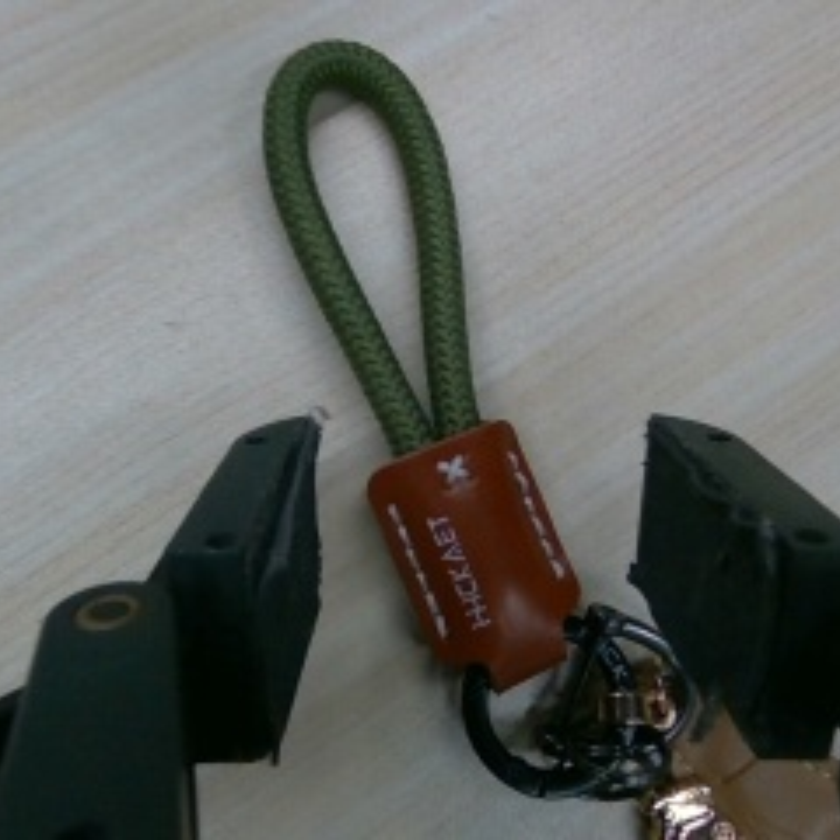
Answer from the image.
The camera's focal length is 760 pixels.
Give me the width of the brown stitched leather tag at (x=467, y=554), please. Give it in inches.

About 1.0 inches.

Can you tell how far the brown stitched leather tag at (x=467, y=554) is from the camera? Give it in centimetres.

About 11.8 centimetres.

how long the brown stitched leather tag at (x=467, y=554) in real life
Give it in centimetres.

About 3.9 centimetres.

